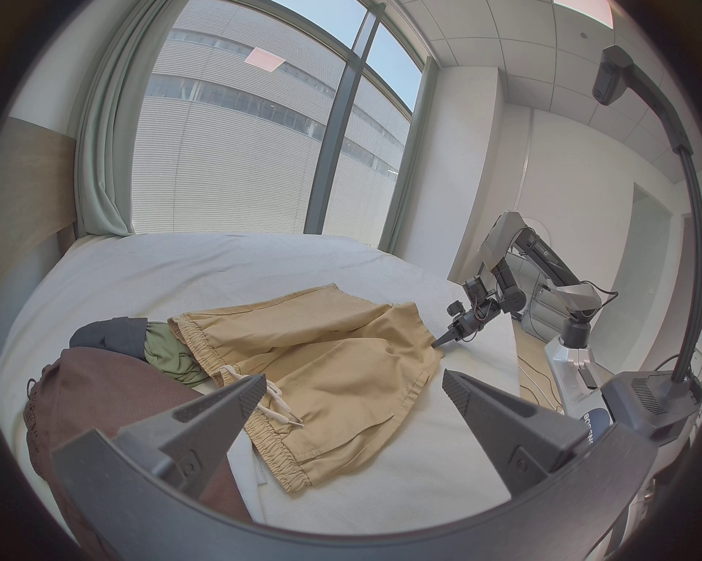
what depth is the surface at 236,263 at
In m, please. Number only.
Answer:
0.618
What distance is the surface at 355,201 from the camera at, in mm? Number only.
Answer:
1764
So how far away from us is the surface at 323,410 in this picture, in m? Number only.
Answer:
0.232
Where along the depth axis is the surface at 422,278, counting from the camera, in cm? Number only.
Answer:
102.3
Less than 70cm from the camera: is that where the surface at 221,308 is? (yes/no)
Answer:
Yes.
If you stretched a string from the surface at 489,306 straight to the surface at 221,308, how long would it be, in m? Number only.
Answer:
0.613
